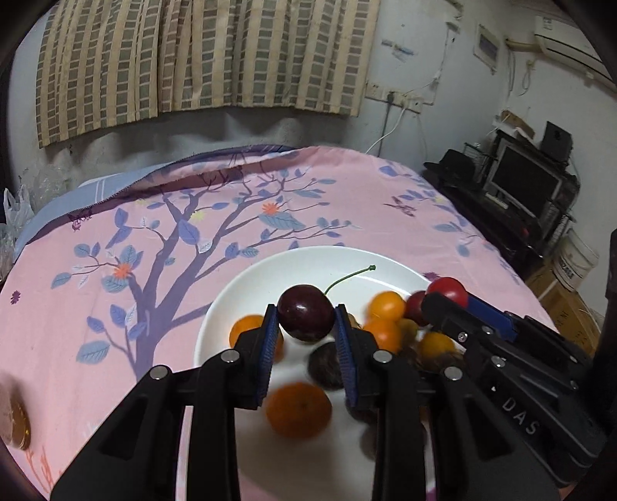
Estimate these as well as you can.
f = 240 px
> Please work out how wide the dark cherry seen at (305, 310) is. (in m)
Roughly 0.029m.
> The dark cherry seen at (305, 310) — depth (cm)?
Looks like 10.6cm.
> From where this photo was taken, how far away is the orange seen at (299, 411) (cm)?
Close to 12.2cm.
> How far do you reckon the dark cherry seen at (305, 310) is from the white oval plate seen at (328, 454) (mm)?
~120mm
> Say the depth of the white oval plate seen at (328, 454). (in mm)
Looks like 123mm.
